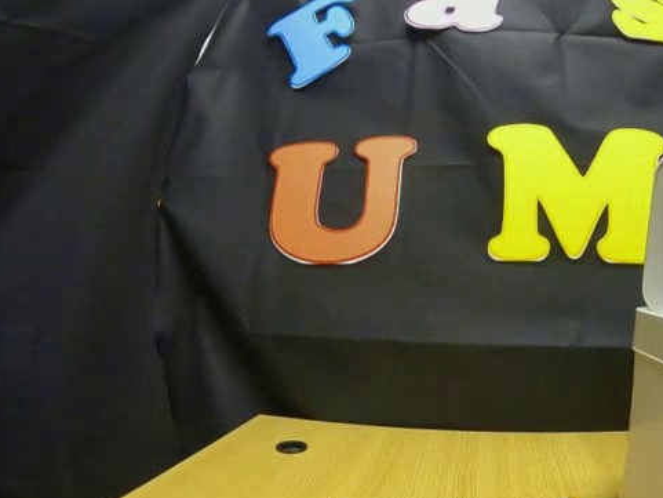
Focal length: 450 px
Operator: Using depth, how far is point (328, 181) from point (507, 28)? Give it in cm.
Robot: 53.7 centimeters
Operator: Which sits further from the lens, point (441, 413) or point (507, 28)?
Robot: point (507, 28)
Operator: If I'm looking through this camera, how far away is point (254, 207)? Give it in cm.
Robot: 86.8 centimeters
